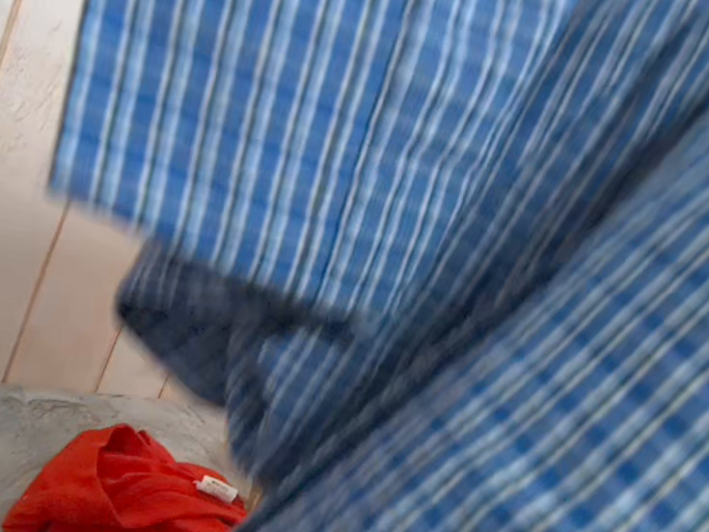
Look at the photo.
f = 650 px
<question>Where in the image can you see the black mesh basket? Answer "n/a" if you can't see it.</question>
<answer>n/a</answer>
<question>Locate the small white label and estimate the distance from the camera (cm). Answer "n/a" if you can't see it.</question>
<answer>(214, 488), 42 cm</answer>
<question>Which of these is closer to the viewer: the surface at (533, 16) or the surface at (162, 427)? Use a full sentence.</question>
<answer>Of the surface at (162, 427) and the surface at (533, 16), the one nearer the lens is the surface at (533, 16).</answer>
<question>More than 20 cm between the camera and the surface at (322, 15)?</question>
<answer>no</answer>
